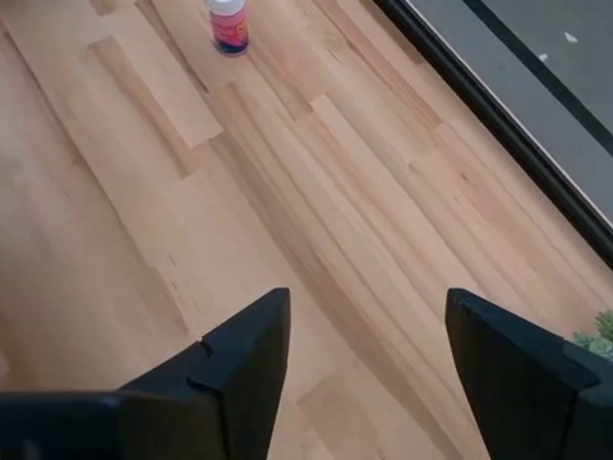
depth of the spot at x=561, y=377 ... 60 millimeters
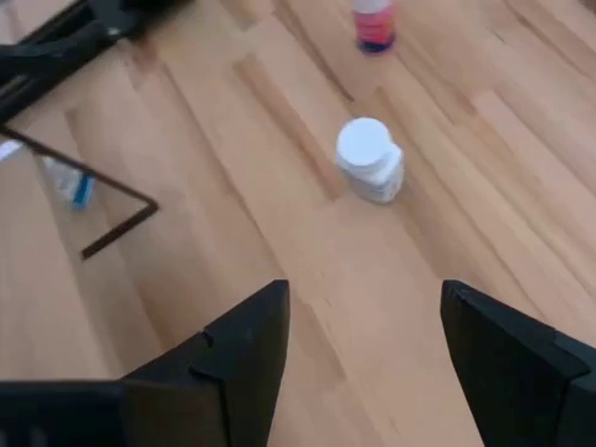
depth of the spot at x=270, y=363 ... 84 millimeters
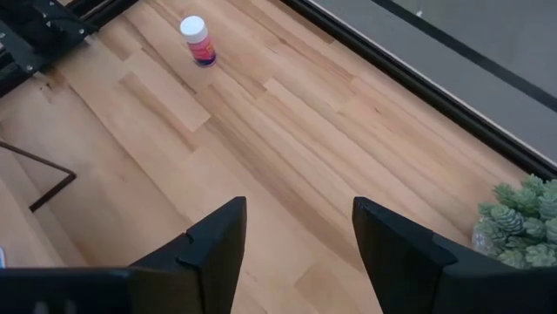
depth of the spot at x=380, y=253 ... 84 millimeters
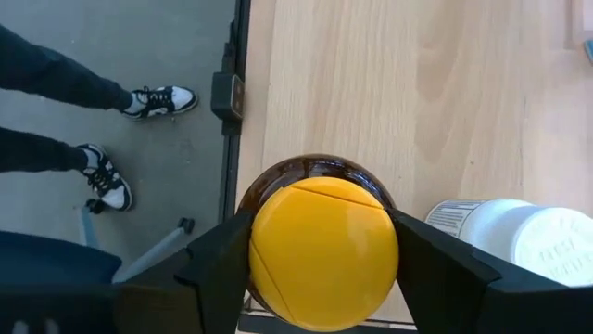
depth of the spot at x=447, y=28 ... 234 millimeters
